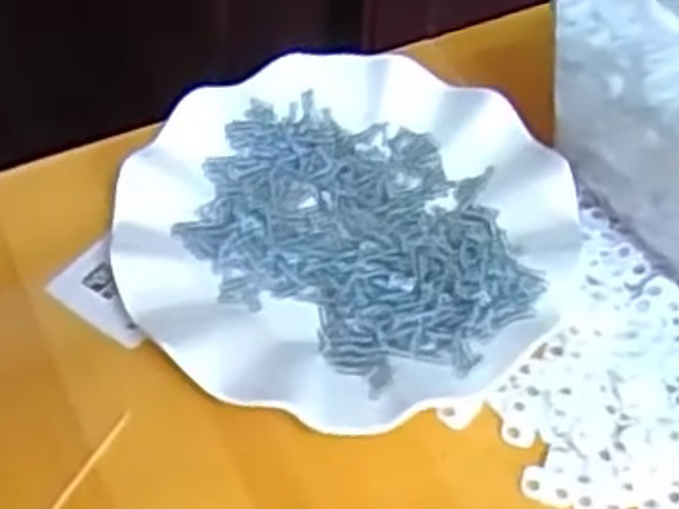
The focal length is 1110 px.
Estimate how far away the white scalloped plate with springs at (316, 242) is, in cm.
45.6
